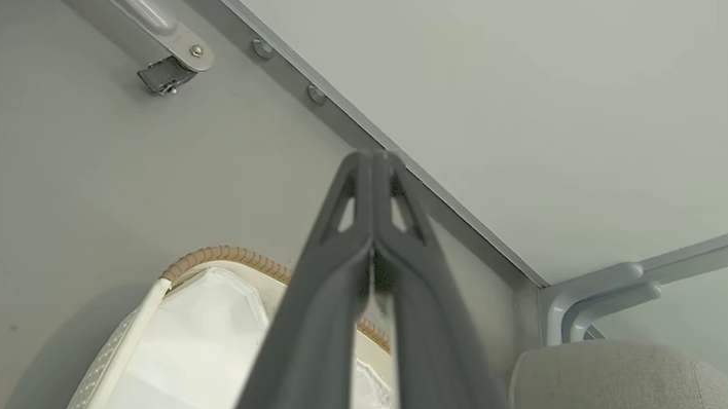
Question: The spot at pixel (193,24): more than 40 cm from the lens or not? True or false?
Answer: True.

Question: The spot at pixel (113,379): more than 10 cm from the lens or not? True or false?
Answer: True.

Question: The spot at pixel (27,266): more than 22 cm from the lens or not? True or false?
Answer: True.

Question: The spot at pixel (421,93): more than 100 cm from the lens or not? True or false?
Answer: False.

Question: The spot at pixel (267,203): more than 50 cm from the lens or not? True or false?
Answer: True.

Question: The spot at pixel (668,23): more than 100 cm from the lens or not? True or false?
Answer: False.

